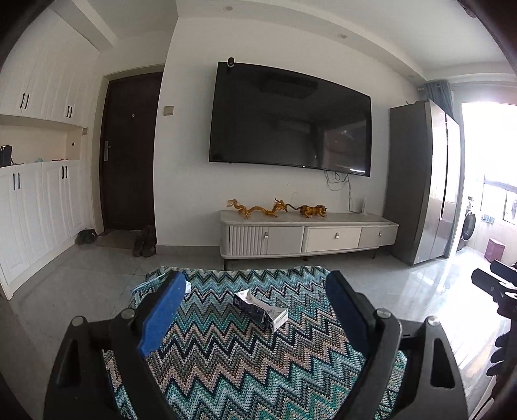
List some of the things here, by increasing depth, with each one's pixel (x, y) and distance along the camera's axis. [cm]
white tissue box: [273, 317], 37.6 cm
black television: [261, 114], 145.3 cm
white tv cabinet: [291, 234], 152.1 cm
dark shoe: [148, 249], 160.4 cm
golden dragon figurine: [279, 205], 162.5 cm
golden dragon figurine: [308, 211], 165.7 cm
dark shoe: [141, 238], 168.5 cm
dark shoe: [91, 236], 169.6 cm
dark brown door: [127, 135], 185.1 cm

